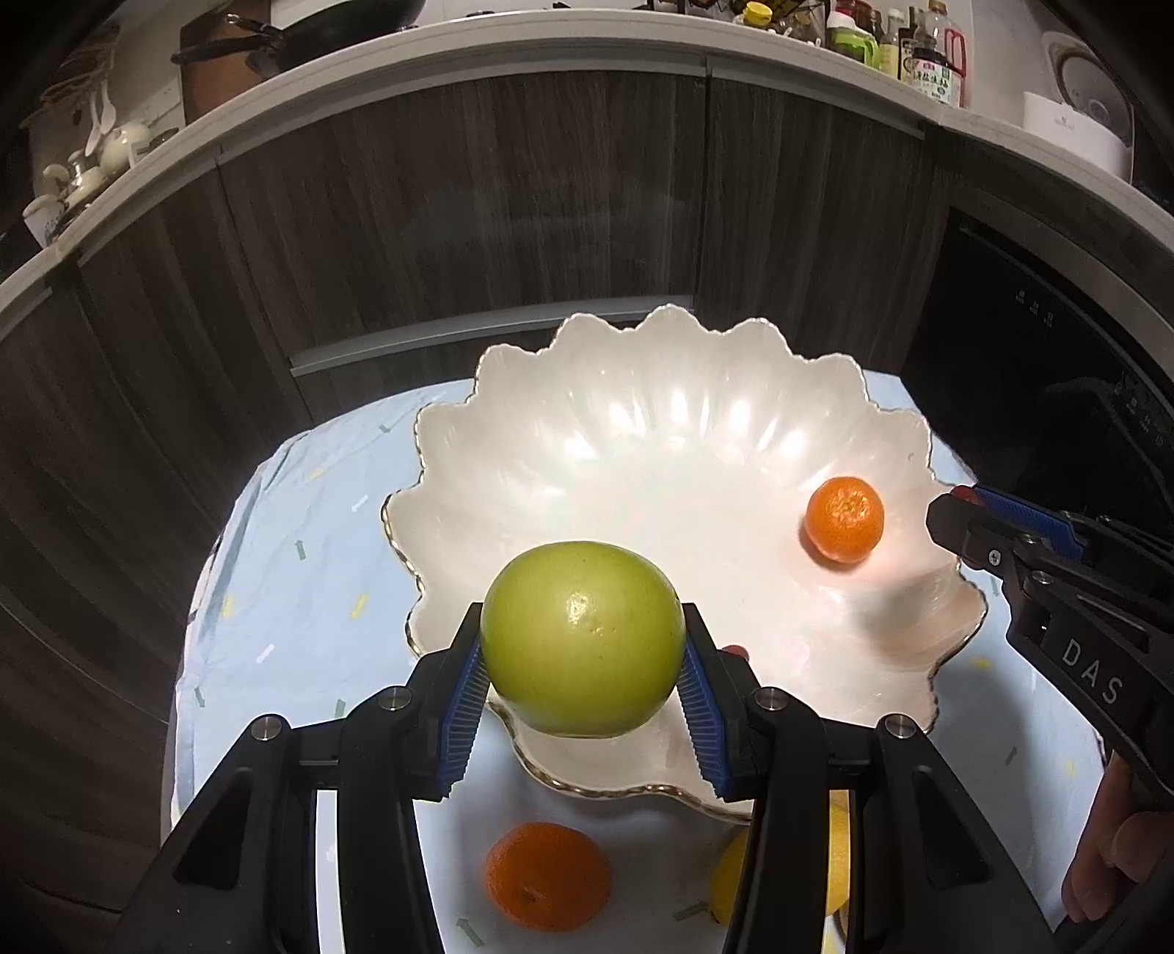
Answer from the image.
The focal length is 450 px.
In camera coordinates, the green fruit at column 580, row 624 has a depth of 8.0 cm.
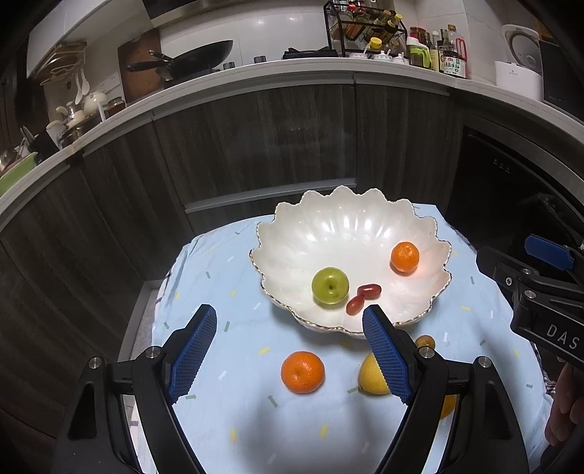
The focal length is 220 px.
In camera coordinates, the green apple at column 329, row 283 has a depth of 26.4 cm.
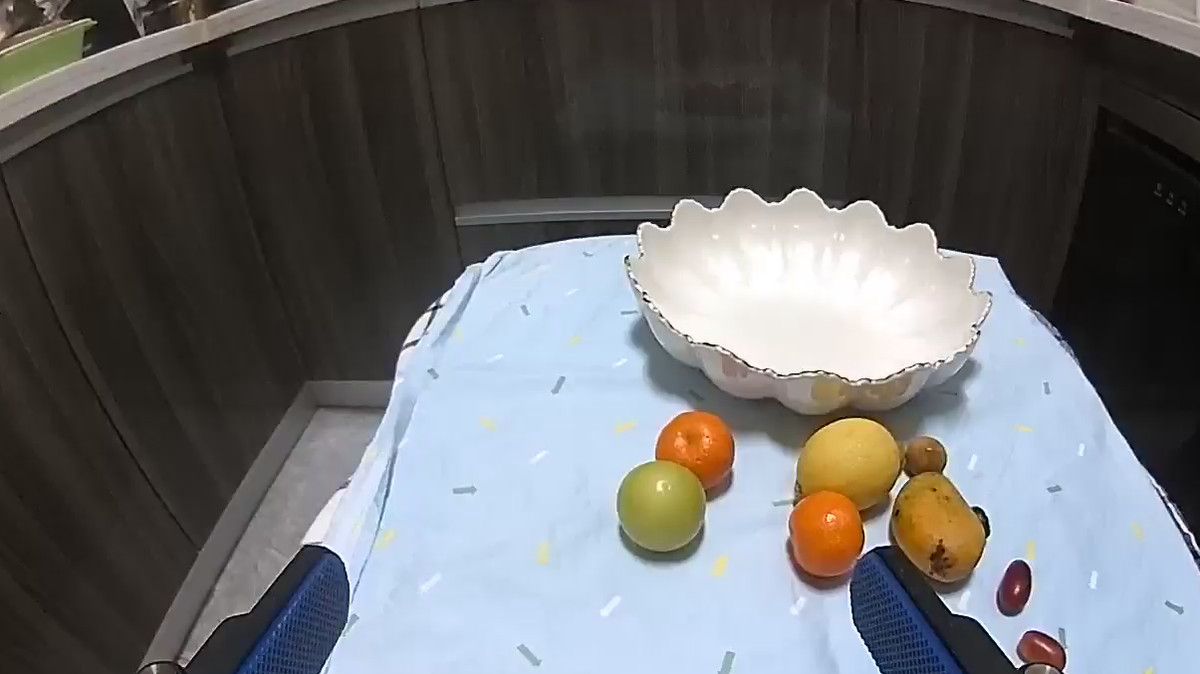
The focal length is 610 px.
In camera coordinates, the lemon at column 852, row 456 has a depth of 30.8 cm.
